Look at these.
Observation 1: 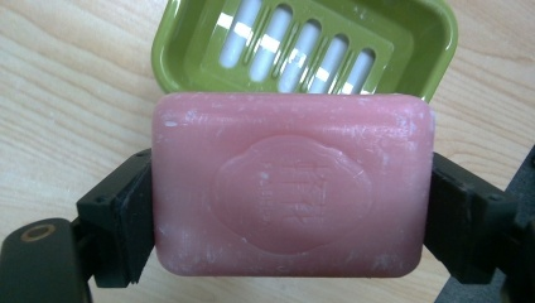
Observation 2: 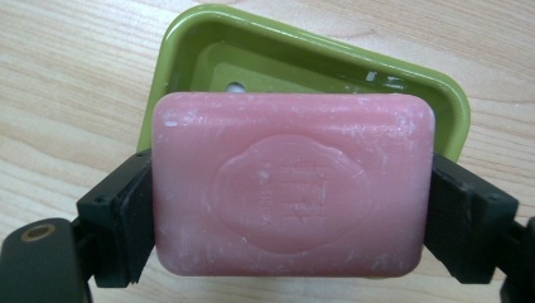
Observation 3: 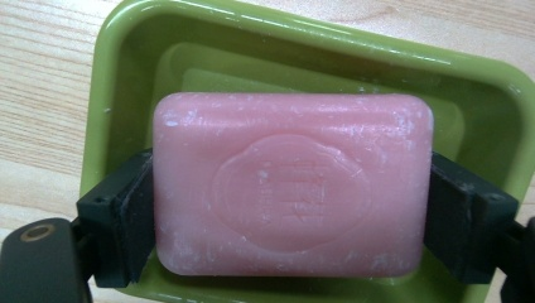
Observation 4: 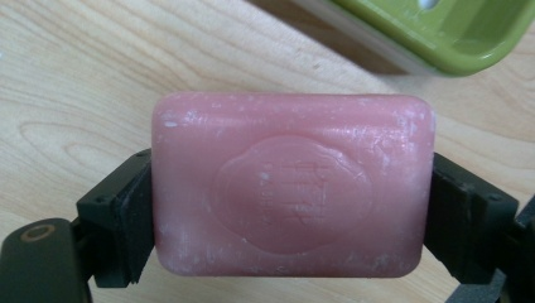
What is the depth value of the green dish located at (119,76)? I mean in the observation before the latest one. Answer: 74 millimetres
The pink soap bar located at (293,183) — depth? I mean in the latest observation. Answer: 68 millimetres
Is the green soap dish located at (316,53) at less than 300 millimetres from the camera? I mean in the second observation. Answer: yes
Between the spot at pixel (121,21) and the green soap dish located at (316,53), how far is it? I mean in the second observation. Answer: 101 millimetres
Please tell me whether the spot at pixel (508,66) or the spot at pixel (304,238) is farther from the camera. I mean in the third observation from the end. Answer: the spot at pixel (508,66)
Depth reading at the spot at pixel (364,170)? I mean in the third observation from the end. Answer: 66 millimetres
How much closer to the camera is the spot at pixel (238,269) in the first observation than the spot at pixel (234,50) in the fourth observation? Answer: 58 millimetres
